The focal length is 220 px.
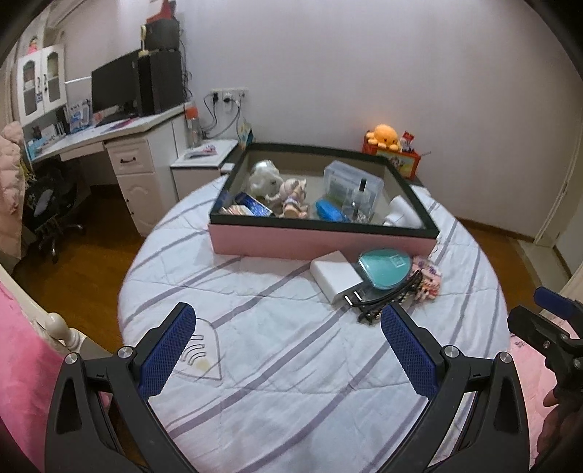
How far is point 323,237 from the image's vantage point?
0.245 meters

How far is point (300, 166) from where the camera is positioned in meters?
0.426

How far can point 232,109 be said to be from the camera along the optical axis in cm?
119.8

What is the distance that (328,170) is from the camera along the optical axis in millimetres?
325

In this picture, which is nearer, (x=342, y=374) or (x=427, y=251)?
(x=342, y=374)

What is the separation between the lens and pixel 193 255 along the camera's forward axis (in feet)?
0.851

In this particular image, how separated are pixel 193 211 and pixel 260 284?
17.1 cm

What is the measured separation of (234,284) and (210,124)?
137.3 cm

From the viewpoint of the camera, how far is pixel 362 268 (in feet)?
0.750

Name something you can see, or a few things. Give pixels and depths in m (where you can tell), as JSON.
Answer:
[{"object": "table", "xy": [255, 363], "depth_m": 0.174}, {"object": "white block", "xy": [335, 275], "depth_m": 0.232}, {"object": "black clip", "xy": [384, 301]}, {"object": "pink box", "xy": [320, 243], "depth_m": 0.251}, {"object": "teal case", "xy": [386, 267], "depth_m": 0.231}]

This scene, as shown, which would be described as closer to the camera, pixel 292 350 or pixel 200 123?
pixel 292 350

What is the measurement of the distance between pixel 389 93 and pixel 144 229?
1752 mm

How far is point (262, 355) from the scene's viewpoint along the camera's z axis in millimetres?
180

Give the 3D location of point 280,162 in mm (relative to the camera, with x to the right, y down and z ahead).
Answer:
(-11, -151, 421)

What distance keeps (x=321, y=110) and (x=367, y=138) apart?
326 millimetres

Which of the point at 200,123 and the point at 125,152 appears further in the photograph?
the point at 200,123

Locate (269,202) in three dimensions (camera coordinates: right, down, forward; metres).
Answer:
(-0.025, -0.055, 0.326)

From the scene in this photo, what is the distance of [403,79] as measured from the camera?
96.1cm
